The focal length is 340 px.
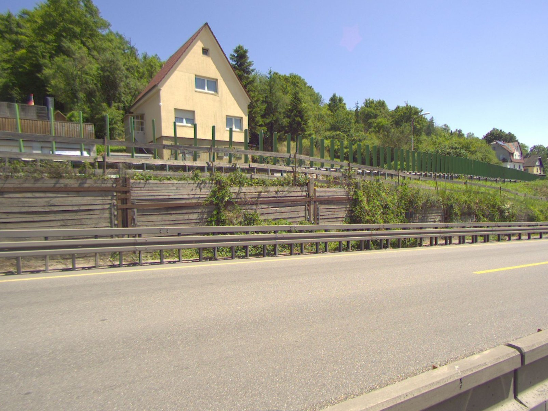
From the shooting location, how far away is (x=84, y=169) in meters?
8.95

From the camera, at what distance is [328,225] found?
1149 centimetres

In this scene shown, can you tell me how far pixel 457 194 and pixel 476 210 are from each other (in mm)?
1938

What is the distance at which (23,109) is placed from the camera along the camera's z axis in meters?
19.0

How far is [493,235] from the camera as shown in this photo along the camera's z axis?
57.2 ft

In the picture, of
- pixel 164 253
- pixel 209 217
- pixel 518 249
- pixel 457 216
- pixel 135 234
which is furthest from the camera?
pixel 457 216

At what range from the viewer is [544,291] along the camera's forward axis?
6.18 metres

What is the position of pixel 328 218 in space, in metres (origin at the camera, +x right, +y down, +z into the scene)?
(2.11, 0.49, 13.01)

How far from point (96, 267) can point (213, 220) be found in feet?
12.2

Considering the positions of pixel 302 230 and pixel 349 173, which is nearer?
pixel 302 230

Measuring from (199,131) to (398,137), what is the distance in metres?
35.7

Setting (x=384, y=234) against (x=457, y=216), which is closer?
(x=384, y=234)

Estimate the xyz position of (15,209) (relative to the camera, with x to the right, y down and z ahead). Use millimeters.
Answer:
(-6216, 95, 8149)

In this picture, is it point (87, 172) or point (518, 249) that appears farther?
point (518, 249)

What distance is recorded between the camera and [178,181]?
10062 millimetres

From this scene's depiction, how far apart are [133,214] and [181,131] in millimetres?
17355

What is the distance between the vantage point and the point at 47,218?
8.45 meters

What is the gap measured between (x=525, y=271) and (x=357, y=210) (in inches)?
242

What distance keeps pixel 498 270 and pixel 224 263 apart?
21.7 ft

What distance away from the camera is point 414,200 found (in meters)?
15.8

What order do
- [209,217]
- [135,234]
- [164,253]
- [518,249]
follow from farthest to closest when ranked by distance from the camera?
[518,249], [209,217], [164,253], [135,234]

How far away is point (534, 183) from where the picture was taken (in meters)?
36.7

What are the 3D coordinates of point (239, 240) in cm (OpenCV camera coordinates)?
(-100, 98, 968)
